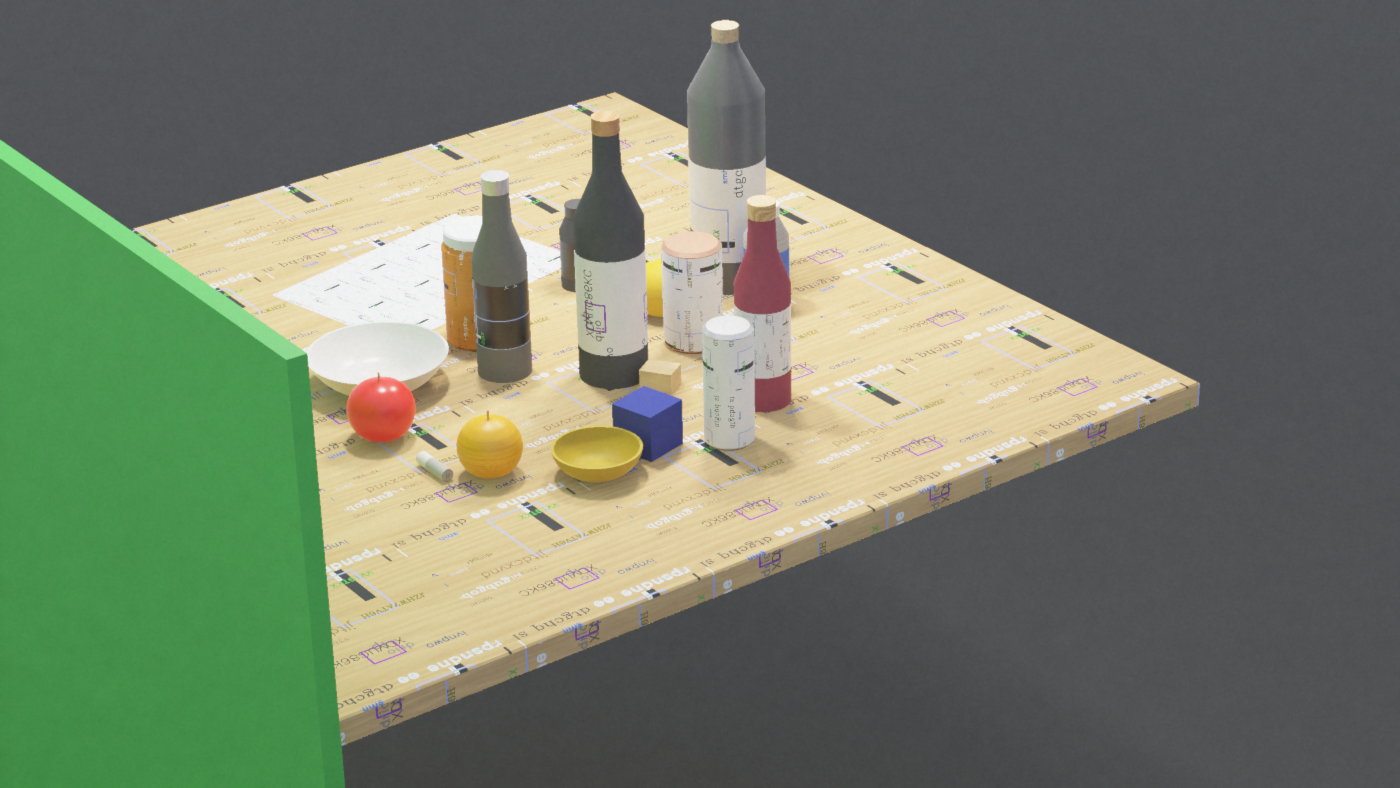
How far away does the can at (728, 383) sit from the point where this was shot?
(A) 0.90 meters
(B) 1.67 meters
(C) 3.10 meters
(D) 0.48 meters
C
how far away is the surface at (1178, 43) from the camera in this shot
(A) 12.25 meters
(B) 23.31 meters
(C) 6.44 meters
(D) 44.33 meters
C
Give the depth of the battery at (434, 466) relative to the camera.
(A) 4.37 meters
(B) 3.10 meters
B
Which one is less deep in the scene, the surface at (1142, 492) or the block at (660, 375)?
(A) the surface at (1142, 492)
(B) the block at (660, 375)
B
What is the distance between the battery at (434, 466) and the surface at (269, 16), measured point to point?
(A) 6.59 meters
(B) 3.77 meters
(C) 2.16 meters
B
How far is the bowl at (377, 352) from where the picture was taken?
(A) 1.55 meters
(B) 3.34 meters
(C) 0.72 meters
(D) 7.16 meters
B
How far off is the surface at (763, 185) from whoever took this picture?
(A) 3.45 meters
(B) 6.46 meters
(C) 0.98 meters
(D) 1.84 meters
A
